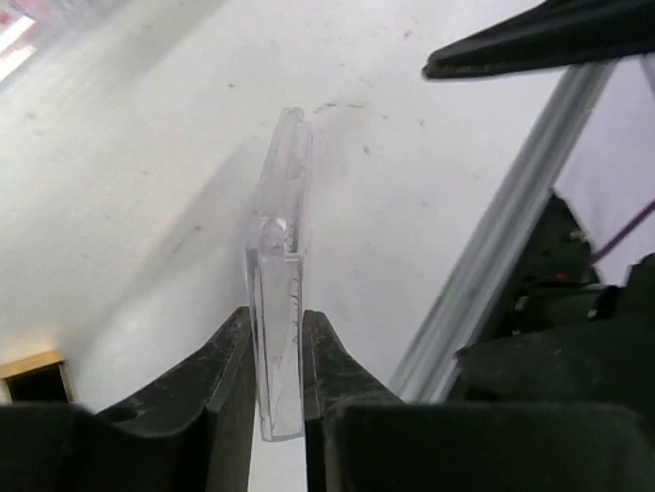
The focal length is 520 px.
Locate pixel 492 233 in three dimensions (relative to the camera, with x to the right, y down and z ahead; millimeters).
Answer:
(119, -9, 379)

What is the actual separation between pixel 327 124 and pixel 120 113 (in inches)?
4.46

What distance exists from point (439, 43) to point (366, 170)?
4.31 inches

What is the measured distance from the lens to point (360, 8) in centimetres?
30.5

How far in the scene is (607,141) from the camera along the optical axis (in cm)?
47.0

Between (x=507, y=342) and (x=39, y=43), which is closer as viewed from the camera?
(x=507, y=342)

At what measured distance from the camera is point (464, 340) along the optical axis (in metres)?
0.357

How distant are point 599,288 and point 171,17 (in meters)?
0.310

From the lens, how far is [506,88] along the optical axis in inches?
15.32

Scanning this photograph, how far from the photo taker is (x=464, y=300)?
1.178 ft

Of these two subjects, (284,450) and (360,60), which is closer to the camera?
(284,450)

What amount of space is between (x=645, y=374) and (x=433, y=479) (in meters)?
0.145

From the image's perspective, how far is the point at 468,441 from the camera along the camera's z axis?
3.3cm

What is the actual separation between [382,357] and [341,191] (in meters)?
0.104

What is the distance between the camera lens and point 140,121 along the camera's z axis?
22.8 cm

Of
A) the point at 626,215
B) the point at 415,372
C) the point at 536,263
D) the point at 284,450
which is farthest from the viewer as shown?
the point at 626,215

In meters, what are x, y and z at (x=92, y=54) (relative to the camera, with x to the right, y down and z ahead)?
(-0.101, -0.082, 0.216)

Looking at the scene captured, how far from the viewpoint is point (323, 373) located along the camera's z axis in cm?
9.4

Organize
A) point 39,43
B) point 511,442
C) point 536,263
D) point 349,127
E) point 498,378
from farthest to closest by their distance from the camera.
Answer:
point 536,263 → point 349,127 → point 39,43 → point 498,378 → point 511,442

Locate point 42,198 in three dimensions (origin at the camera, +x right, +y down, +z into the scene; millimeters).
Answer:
(-117, -20, 204)

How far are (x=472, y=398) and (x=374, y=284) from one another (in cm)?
11.7

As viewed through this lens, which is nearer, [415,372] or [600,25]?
[600,25]

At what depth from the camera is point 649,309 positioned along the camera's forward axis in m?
0.295
